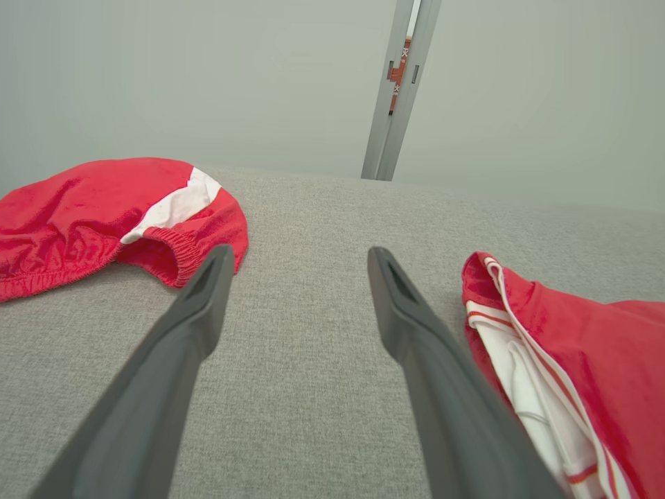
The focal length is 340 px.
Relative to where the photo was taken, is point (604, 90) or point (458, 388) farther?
point (604, 90)

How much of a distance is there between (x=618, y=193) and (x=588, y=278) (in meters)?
0.76

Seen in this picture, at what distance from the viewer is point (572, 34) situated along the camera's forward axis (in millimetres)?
687

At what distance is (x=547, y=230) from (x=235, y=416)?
40.2 centimetres

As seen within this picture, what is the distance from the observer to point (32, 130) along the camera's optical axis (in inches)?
26.27

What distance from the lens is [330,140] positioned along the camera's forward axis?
75.9 cm

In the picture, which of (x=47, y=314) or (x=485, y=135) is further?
(x=485, y=135)

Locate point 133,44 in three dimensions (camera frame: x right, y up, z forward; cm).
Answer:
(-39.1, 40.7, 60.4)

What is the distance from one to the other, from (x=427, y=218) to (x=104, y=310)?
0.33 m

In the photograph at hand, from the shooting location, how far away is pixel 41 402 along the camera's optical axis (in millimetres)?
169

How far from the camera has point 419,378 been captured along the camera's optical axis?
73 mm

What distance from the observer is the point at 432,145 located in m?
0.79

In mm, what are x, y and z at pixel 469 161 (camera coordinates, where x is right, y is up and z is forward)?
(317, 207, 824)

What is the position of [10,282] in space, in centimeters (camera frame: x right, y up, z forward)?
(-23.0, -2.4, 21.1)

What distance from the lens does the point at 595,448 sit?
0.17 metres

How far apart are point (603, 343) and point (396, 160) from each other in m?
0.64

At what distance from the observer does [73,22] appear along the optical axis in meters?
0.57

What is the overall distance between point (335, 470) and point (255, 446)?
0.04 metres

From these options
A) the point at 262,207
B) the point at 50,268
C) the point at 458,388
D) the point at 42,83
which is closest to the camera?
the point at 458,388

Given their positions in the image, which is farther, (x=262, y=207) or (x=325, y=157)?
(x=325, y=157)

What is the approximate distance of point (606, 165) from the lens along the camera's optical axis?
861 mm

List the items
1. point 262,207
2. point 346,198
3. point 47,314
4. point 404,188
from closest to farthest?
point 47,314
point 262,207
point 346,198
point 404,188

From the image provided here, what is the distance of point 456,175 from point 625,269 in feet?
1.67
